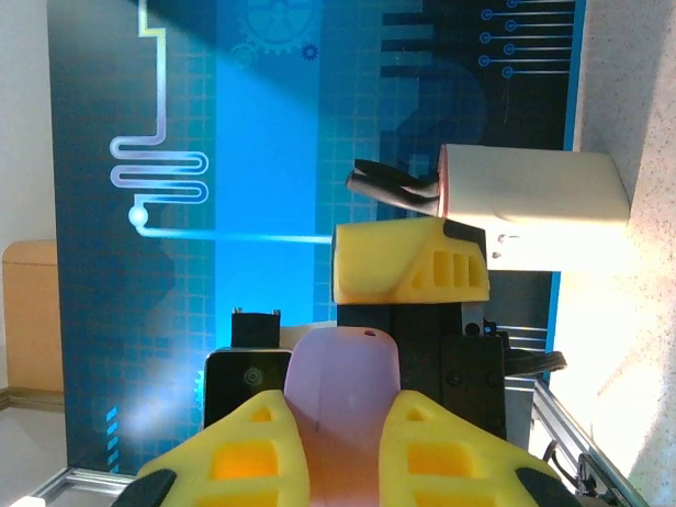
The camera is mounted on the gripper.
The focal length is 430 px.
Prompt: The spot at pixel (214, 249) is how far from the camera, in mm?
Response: It's roughly 811 millimeters from the lens.

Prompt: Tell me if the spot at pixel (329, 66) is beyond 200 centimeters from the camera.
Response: no

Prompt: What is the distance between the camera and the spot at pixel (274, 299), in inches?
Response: Looks like 31.6 inches.

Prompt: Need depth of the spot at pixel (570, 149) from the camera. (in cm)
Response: 68.2 centimeters.

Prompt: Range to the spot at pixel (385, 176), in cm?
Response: Roughly 56.3 centimeters from the viewpoint.

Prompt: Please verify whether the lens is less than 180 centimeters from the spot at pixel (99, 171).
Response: yes

